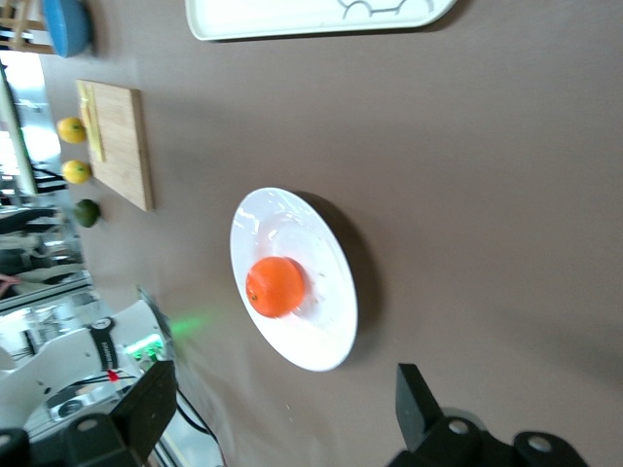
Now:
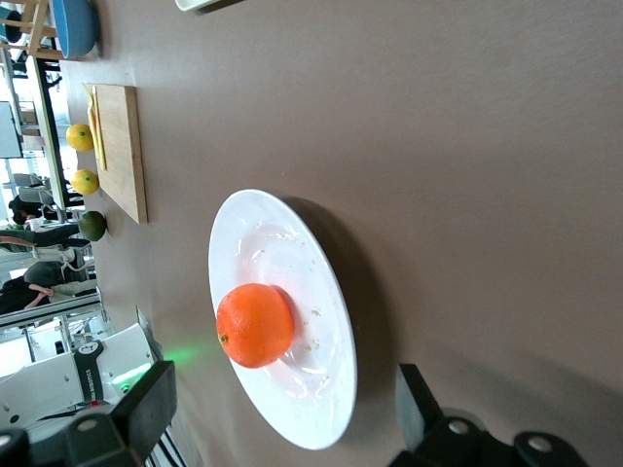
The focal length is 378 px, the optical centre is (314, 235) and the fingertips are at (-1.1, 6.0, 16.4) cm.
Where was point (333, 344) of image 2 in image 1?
[336, 296]
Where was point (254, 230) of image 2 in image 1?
[270, 216]
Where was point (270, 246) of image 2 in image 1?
[283, 228]
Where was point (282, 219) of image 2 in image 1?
[296, 209]
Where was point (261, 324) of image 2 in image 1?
[282, 285]
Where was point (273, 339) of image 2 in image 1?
[291, 295]
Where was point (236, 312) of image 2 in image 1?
[263, 278]
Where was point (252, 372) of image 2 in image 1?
[273, 321]
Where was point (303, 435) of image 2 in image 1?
[313, 362]
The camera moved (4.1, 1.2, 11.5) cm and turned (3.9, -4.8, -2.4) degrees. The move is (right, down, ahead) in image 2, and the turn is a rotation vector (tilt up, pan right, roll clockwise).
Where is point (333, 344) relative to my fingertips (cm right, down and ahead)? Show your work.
Match in image 1: (336, 296)
Lens distortion: small
Corrected for the turn = (336, 296) rotated by (-3.9, 4.8, 2.4) degrees = (365, 325)
Shift in x = 365 - 333 = 32 px
Pixels from centre = 365 - 314 = 51 px
Depth = (focal length · move right - pixels from centre · move ahead) / shift = (378 · 4.1 - 51 · 11.5) / 32 = (1549.8 - 586.5) / 32 = 963.3 / 32 = 30.1 cm
Right of the camera = (x - centre x) · depth / focal length = (333 - 314) · 30.1 / 378 = 1.5 cm
Down from the camera = (y - centre y) · depth / focal length = (344 - 235) · 30.1 / 378 = 8.7 cm
From the fingertips = (right, down, depth) - fingertips = (1.5, 8.7, 30.1) - (-1.1, 6.0, 16.4) = (2.6, 2.7, 13.7) cm
If I closed now, would that point be between the fingertips? no
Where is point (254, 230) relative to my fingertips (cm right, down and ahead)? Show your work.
Match in image 1: (270, 216)
Lens distortion: small
Corrected for the turn = (270, 216) rotated by (-3.9, 4.8, 2.4) degrees = (302, 241)
Shift in x = 302 - 254 = 48 px
Pixels from centre = 302 - 314 = -12 px
Depth = (focal length · move right - pixels from centre · move ahead) / shift = (378 · 4.1 - (-12) · 11.5) / 48 = (1549.8 - (-138)) / 48 = 1687.8 / 48 = 35.2 cm
Right of the camera = (x - centre x) · depth / focal length = (254 - 314) · 35.2 / 378 = -5.6 cm
Down from the camera = (y - centre y) · depth / focal length = (230 - 235) · 35.2 / 378 = -0.5 cm
From the fingertips = (right, down, depth) - fingertips = (-5.6, -0.5, 35.2) - (-1.1, 6.0, 16.4) = (-4.5, -6.5, 18.8) cm
If I closed now, would that point be between the fingertips? no
